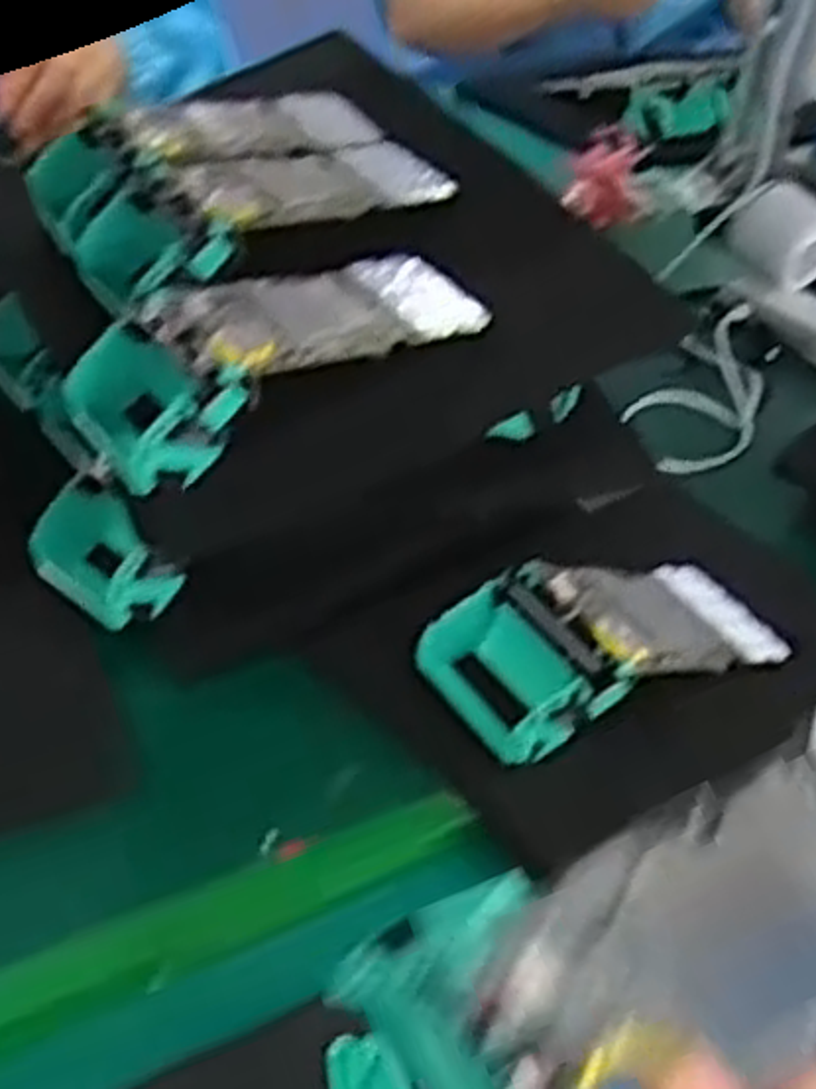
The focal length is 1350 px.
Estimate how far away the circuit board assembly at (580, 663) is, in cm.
59.4
